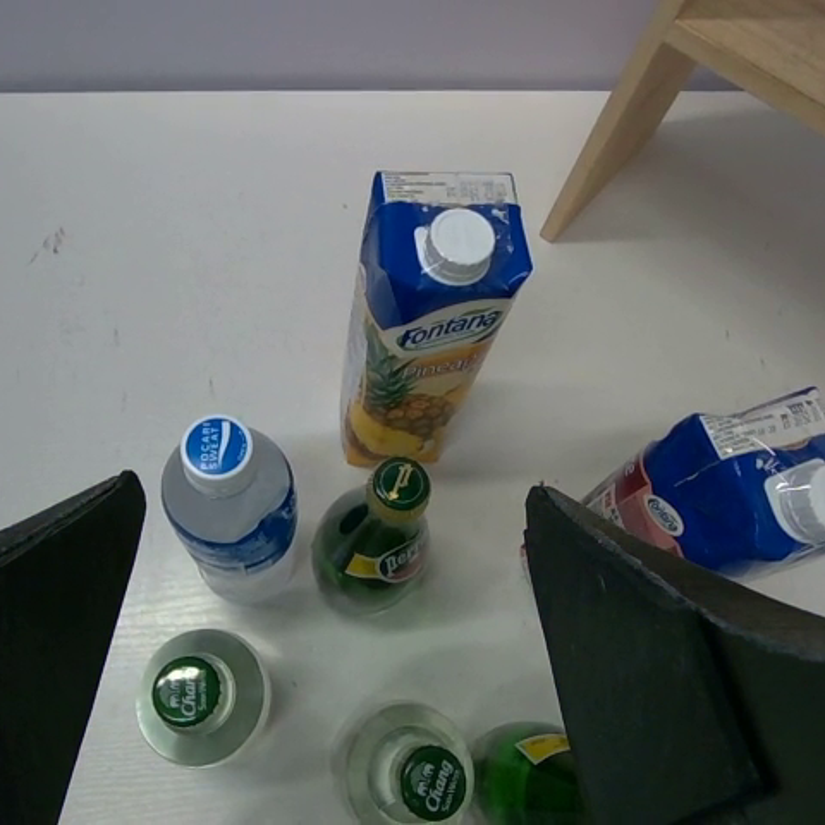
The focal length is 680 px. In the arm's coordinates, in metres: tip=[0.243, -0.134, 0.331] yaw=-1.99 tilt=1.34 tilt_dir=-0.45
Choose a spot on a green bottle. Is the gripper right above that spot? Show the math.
Green bottle: at (526, 782)
Where the gripper would land: (286, 661)
Offset right in the picture ~ 0.114 m
Offset up in the picture ~ -0.065 m
Picture right, in the arm's axes = (cos(yaw), sin(yaw)) = (cos(-1.99), sin(-1.99)) = (-0.407, -0.913)
Picture up, in the arm's axes = (-sin(yaw), cos(yaw)) = (0.913, -0.407)
Move = offset right * picture right + offset up * picture up = 0.114 * (-0.407, -0.913) + (-0.065) * (0.913, -0.407) = (-0.106, -0.078) m
Target = tip + move = (0.243, -0.134) + (-0.106, -0.078) = (0.137, -0.212) m
Distance to move = sqrt((-0.106)**2 + (-0.078)**2) = 0.132 m
Lined up (within 0.02 m)? 0.132 >= 0.02, so no
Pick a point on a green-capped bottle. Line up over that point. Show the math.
Green-capped bottle: at (370, 545)
Where the gripper would land: (286, 661)
Offset right in the picture ~ 0.034 m
Offset up in the picture ~ 0.041 m
Picture right, in the arm's axes = (cos(yaw), sin(yaw)) = (cos(-1.99), sin(-1.99)) = (-0.407, -0.913)
Picture up, in the arm's axes = (-sin(yaw), cos(yaw)) = (0.913, -0.407)
Move = offset right * picture right + offset up * picture up = 0.034 * (-0.407, -0.913) + 0.041 * (0.913, -0.407) = (0.024, -0.048) m
Target = tip + move = (0.243, -0.134) + (0.024, -0.048) = (0.267, -0.182) m
Distance to move = sqrt(0.024**2 + (-0.048)**2) = 0.054 m
Lined up to begin with (within 0.02 m)? 0.054 >= 0.02, so no
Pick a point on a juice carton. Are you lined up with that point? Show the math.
Juice carton: at (442, 270)
Where the gripper would land: (286, 661)
Offset right in the picture ~ 0.052 m
Offset up in the picture ~ 0.137 m
Picture right, in the arm's axes = (cos(yaw), sin(yaw)) = (cos(-1.99), sin(-1.99)) = (-0.407, -0.913)
Picture up, in the arm's axes = (-sin(yaw), cos(yaw)) = (0.913, -0.407)
Move = offset right * picture right + offset up * picture up = 0.052 * (-0.407, -0.913) + 0.137 * (0.913, -0.407) = (0.104, -0.103) m
Target = tip + move = (0.243, -0.134) + (0.104, -0.103) = (0.347, -0.237) m
Distance to move = sqrt(0.104**2 + (-0.103)**2) = 0.146 m
Lined up (within 0.02 m)? 0.146 >= 0.02, so no
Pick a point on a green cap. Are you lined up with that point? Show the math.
Green cap: at (432, 777)
Where the gripper would land: (286, 661)
Offset right in the picture ~ 0.055 m
Offset up in the picture ~ -0.061 m
Picture right, in the arm's axes = (cos(yaw), sin(yaw)) = (cos(-1.99), sin(-1.99)) = (-0.407, -0.913)
Picture up, in the arm's axes = (-sin(yaw), cos(yaw)) = (0.913, -0.407)
Move = offset right * picture right + offset up * picture up = 0.055 * (-0.407, -0.913) + (-0.061) * (0.913, -0.407) = (-0.078, -0.025) m
Target = tip + move = (0.243, -0.134) + (-0.078, -0.025) = (0.165, -0.159) m
Distance to move = sqrt((-0.078)**2 + (-0.025)**2) = 0.082 m
Lined up (within 0.02 m)? 0.082 >= 0.02, so no
